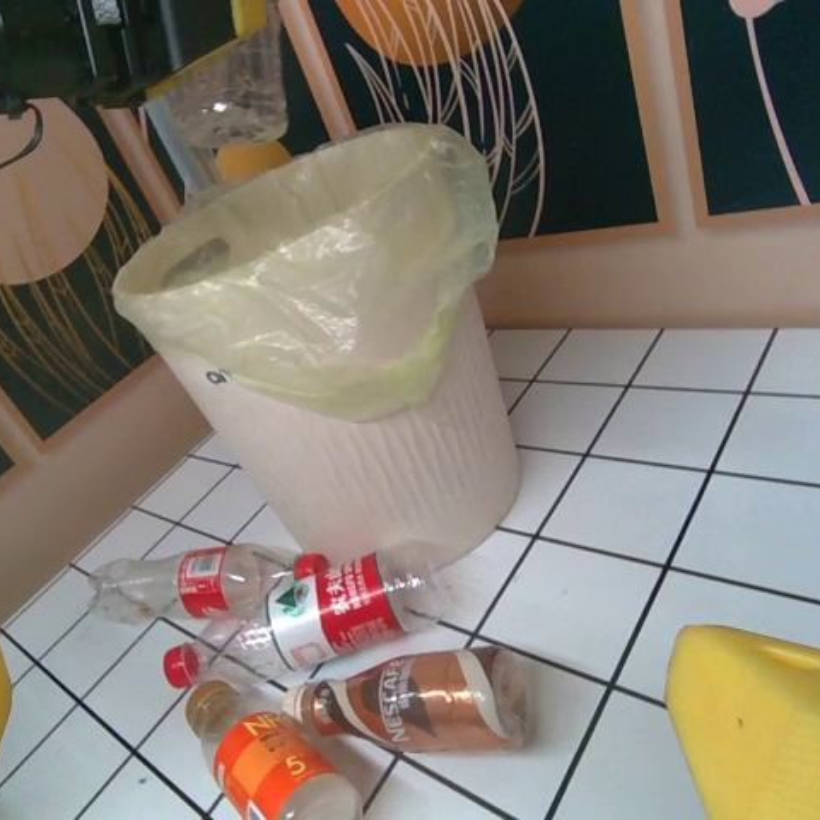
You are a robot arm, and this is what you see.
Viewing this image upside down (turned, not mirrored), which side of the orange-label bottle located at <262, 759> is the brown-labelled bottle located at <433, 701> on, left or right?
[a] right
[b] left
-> b
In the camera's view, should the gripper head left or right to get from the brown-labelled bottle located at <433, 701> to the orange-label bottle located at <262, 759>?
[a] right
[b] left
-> b
